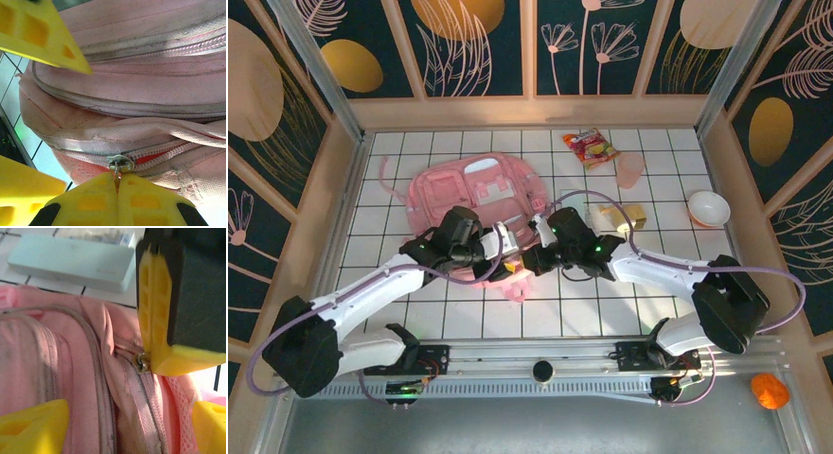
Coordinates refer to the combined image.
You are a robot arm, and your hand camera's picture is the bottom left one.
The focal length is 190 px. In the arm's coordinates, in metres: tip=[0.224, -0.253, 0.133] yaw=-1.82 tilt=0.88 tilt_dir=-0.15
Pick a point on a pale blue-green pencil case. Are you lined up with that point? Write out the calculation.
Pale blue-green pencil case: at (71, 261)
Where the gripper would land if lowered straight down: (134, 412)
Gap right in the image ≈ -0.095 m
Gap up in the image ≈ 0.208 m
Image right, in the arm's axes = (cos(yaw), sin(yaw)) = (cos(-1.82), sin(-1.82)) = (-0.247, -0.969)
Image up, in the arm's axes = (-sin(yaw), cos(yaw)) = (0.969, -0.247)
Move = gap right * image right + gap up * image up = -0.095 * (-0.247, -0.969) + 0.208 * (0.969, -0.247) = (0.225, 0.041) m
Target = tip + move = (0.224, -0.253) + (0.225, 0.041) = (0.449, -0.212) m
Length of the move = sqrt(0.225^2 + 0.041^2) = 0.229 m
Lined up (within 0.02 m)? 0.229 >= 0.02, so no
